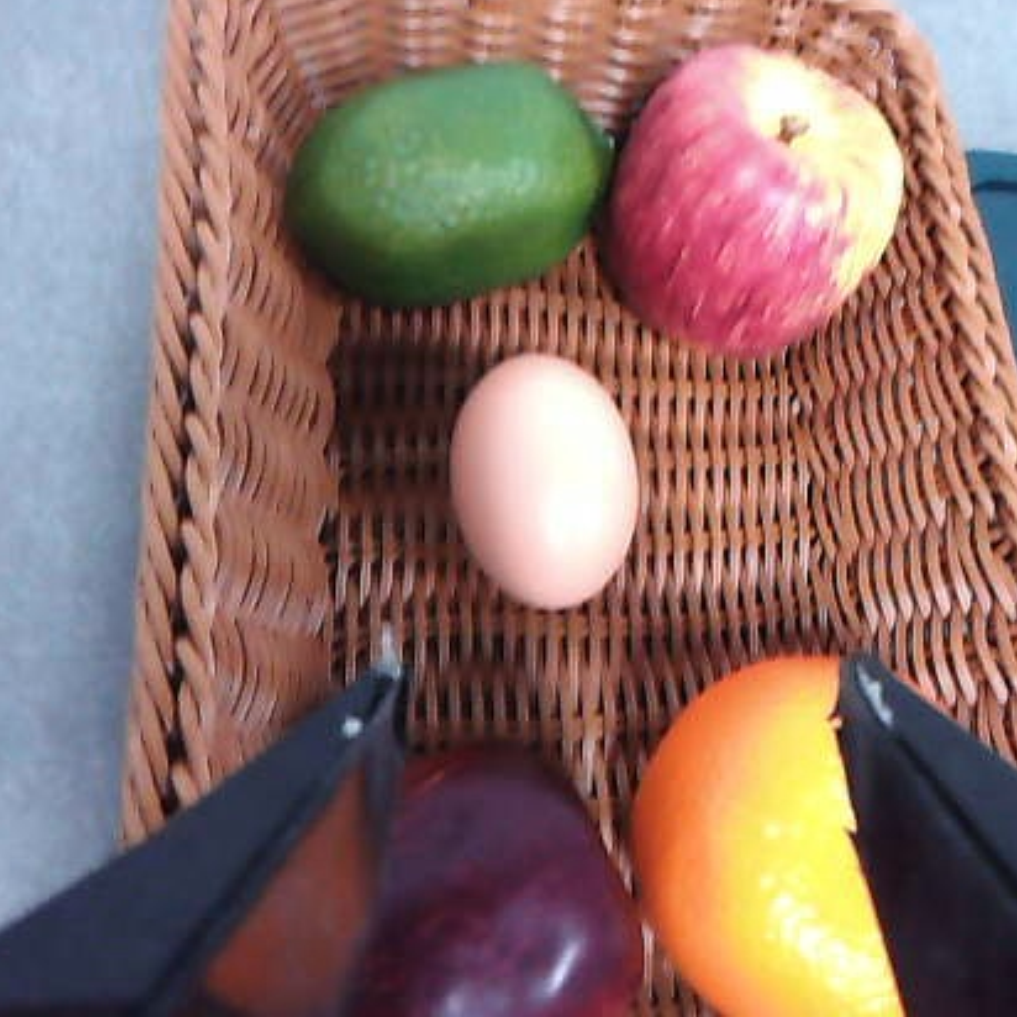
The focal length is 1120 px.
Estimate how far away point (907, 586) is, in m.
0.283
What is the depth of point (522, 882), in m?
0.193
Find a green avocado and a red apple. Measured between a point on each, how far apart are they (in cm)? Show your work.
Green avocado: pixel (450, 183), depth ≈ 25.3 cm
Red apple: pixel (759, 188), depth ≈ 25.7 cm
Offset in the image plane ≈ 7.0 cm
Depth offset = 25.7 - 25.3 = 0.4 cm
Total distance = √(offset in the image plane² + depth offset²) = √(7.0² + 0.4²) = 7.0 cm
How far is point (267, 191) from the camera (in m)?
0.262
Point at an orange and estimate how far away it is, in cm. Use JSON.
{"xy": [746, 870], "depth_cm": 21.1}
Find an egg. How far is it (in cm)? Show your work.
Location: (544, 475)
Edges: (544, 356), (544, 608)
Span in the image = 608 - 356 = 252 px
Real span ≈ 5.8 cm
Depth = focal length · real span / span in the image = 1120 · 5.8 / 252 = 25.8 cm
